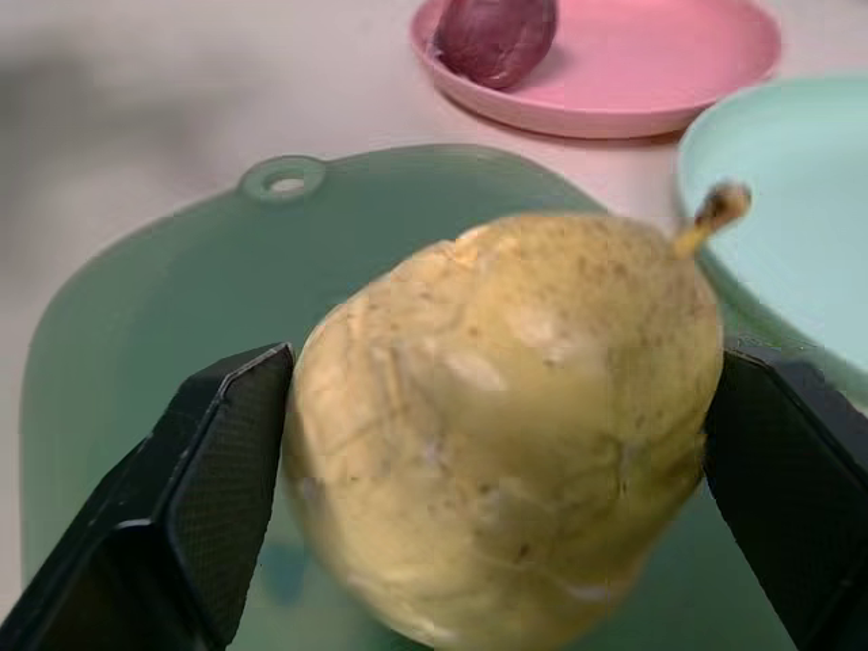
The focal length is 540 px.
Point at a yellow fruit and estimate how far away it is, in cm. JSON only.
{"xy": [495, 412], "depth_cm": 6.5}
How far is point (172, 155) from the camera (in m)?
0.256
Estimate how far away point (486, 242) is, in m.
0.078
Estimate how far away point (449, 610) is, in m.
0.072
